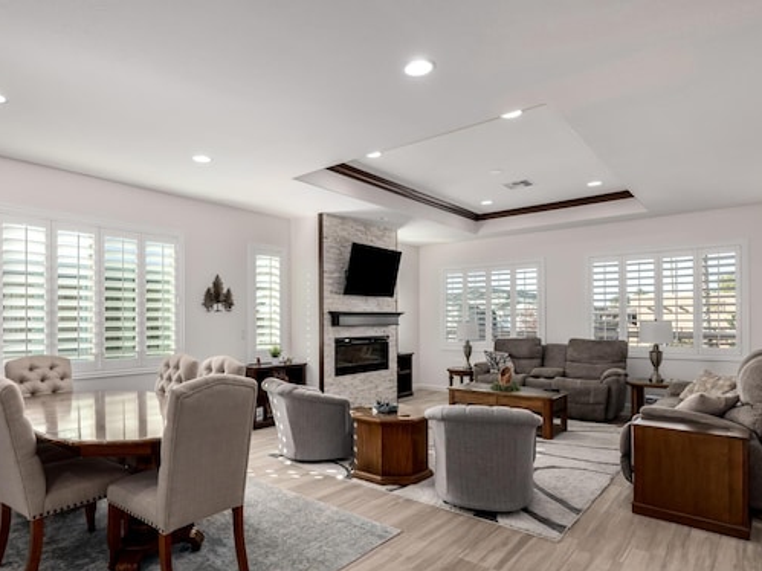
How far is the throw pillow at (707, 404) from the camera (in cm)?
320.1
